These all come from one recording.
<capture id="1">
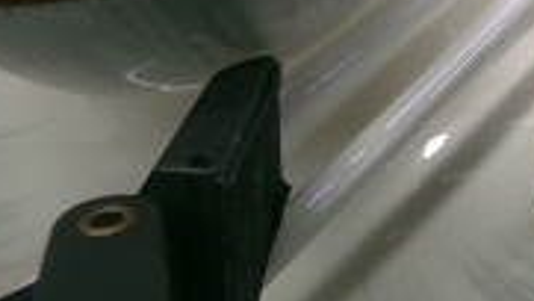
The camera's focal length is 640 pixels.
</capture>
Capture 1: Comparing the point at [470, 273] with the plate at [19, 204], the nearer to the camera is the point at [470, 273].
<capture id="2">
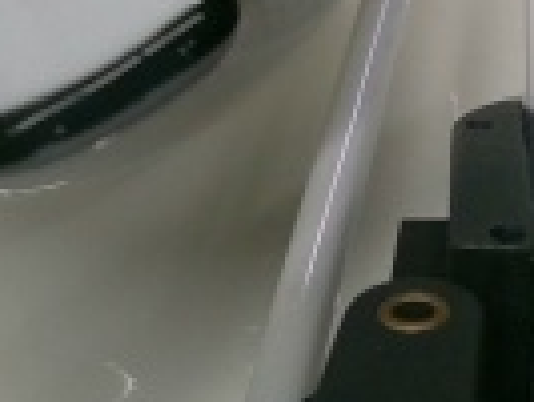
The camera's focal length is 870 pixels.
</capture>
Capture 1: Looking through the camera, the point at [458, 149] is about 0.13 m away.
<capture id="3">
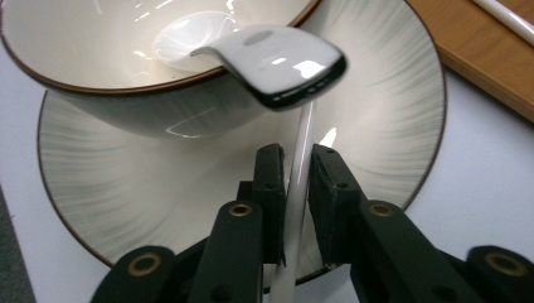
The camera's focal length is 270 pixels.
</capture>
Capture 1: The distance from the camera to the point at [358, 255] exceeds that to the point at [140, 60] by 0.03 m.
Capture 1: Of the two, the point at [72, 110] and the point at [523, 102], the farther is the point at [72, 110].
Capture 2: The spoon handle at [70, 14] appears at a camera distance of 0.05 m.
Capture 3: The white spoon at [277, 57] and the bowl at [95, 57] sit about 0.10 m from each other.
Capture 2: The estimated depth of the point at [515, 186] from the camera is 0.08 m.
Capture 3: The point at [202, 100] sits 0.08 m from the camera.
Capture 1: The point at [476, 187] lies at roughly 0.12 m from the camera.
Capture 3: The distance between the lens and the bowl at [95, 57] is 0.11 m.
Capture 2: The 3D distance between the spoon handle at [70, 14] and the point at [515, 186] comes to 0.05 m.
